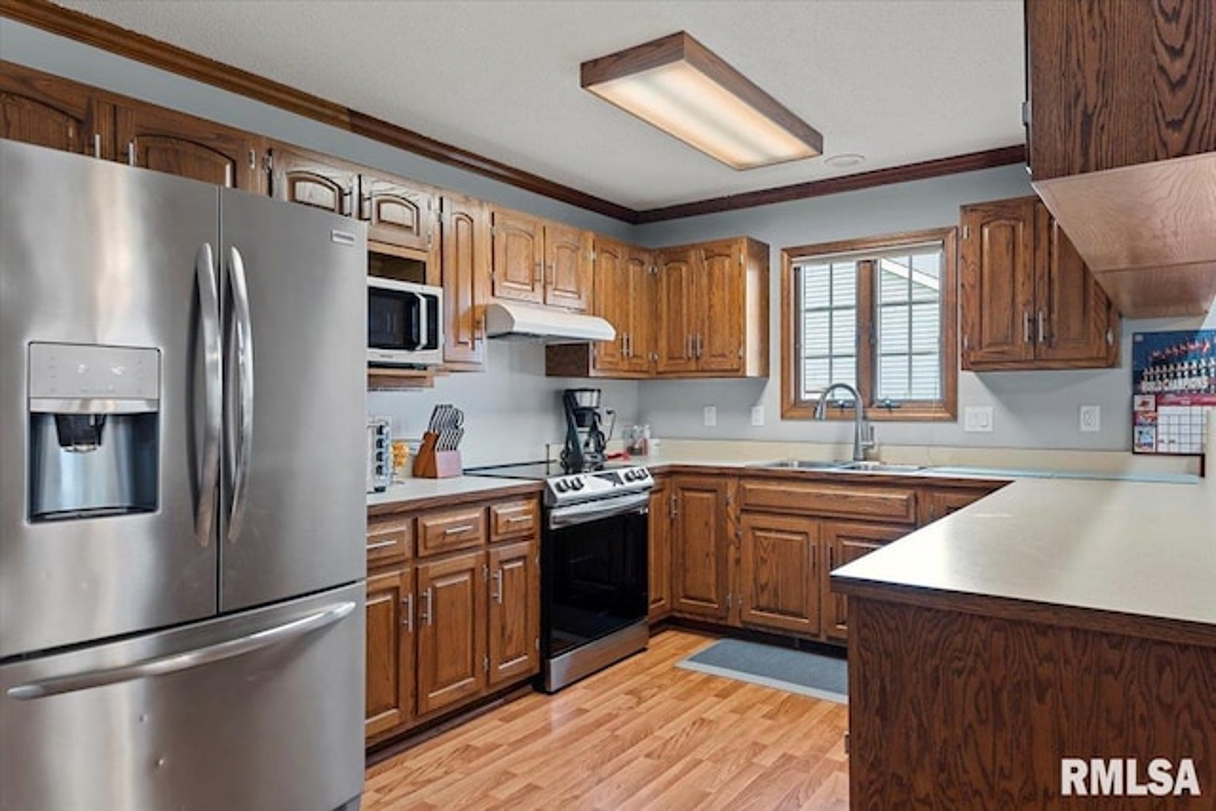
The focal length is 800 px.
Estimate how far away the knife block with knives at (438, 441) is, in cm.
349.4
